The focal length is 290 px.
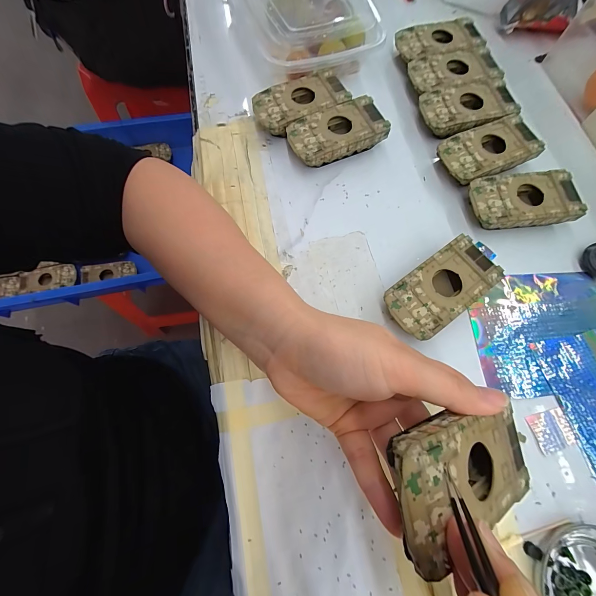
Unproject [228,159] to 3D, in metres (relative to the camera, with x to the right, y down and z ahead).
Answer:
(-0.071, -0.143, 0.295)

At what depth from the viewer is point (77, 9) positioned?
1.892 ft

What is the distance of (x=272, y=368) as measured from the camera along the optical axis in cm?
16.5

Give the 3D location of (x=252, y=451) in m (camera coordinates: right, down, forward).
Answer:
(-0.034, 0.113, 0.211)

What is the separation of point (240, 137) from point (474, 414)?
0.322m

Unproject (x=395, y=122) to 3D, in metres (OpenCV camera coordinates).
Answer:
(0.110, -0.197, 0.321)

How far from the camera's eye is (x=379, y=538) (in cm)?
19.7

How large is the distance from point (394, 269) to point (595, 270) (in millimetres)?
182

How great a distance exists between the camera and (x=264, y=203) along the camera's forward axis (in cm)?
28.4

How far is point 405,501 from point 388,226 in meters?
0.228

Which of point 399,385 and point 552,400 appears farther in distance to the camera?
point 552,400

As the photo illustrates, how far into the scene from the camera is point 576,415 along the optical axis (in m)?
0.226

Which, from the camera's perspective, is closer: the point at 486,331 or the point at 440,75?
the point at 486,331

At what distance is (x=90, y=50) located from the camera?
2.138 ft

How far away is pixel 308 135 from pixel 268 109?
5.3 centimetres

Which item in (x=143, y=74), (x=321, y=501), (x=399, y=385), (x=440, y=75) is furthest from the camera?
(x=143, y=74)

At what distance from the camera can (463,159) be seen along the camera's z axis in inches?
10.91

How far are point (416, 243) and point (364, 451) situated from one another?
19.3 cm

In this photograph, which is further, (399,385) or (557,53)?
(557,53)

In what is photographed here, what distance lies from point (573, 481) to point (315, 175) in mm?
334

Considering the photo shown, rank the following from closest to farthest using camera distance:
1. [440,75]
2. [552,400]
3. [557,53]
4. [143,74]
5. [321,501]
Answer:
[321,501]
[552,400]
[440,75]
[557,53]
[143,74]

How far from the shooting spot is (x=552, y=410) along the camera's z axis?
22.8cm

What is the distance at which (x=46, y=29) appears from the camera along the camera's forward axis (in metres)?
0.600
